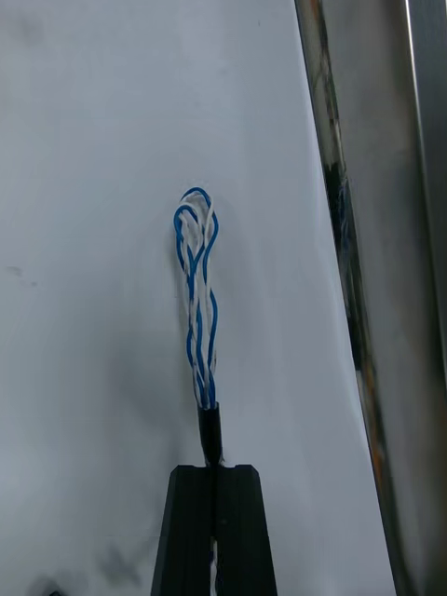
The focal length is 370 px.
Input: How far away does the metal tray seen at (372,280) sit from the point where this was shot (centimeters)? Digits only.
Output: 11.6
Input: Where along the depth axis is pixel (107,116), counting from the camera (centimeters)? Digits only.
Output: 10.5
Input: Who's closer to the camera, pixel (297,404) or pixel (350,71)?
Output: pixel (350,71)
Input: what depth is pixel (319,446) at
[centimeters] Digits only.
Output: 13.0
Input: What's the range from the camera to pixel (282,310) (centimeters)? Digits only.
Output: 12.1
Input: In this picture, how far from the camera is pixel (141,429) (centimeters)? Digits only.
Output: 12.1
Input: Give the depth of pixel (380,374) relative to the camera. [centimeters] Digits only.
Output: 12.3
